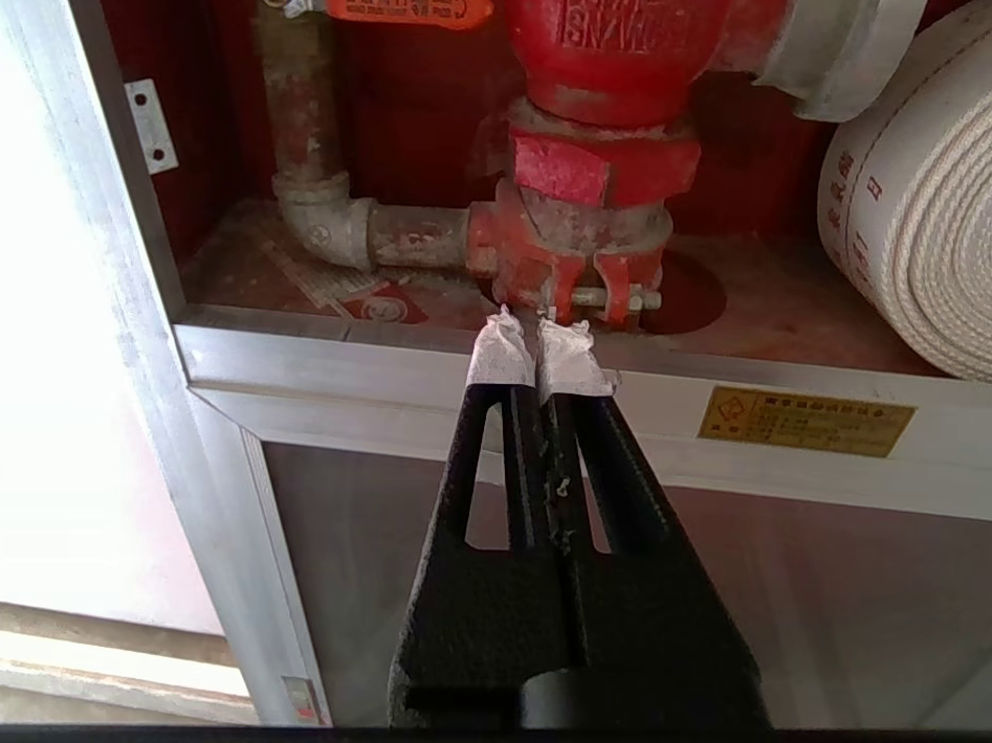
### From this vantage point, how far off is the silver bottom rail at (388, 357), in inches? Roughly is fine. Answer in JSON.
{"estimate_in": 13}

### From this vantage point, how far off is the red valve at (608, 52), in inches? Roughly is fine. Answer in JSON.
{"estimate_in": 11}

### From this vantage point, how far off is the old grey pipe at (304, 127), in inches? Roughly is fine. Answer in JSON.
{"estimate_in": 14}

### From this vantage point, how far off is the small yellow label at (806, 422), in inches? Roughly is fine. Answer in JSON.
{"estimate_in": 13}

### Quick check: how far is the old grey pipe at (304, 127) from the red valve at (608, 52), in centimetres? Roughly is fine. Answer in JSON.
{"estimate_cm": 16}

